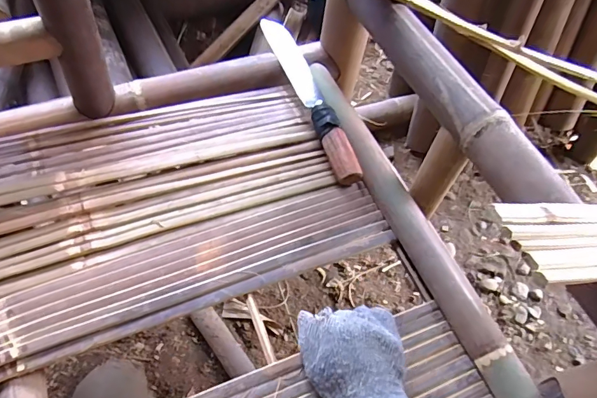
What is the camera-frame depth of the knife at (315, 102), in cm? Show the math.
Opposite edges: (272, 20), (353, 182)
Real size parallel to the image plane ≈ 28.8 cm
Size in pixels = √((353 - 272)² + (182 - 20)²) = 181 px
Focal length ≈ 430 px
Distance from the camera = focal length × real size / size in pixels = 430 × 28.8 / 181 = 68.4 cm
